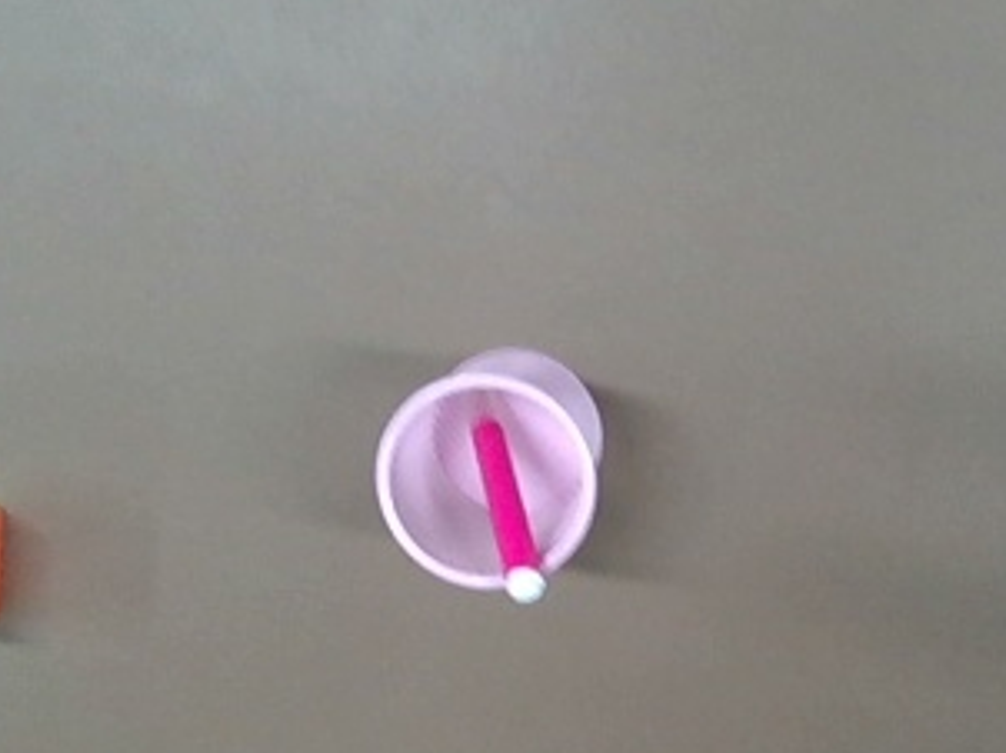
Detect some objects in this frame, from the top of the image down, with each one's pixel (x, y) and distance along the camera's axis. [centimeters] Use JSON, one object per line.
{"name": "pink cup", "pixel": [431, 491], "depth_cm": 59.1}
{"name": "pink marker", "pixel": [517, 551], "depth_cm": 52.6}

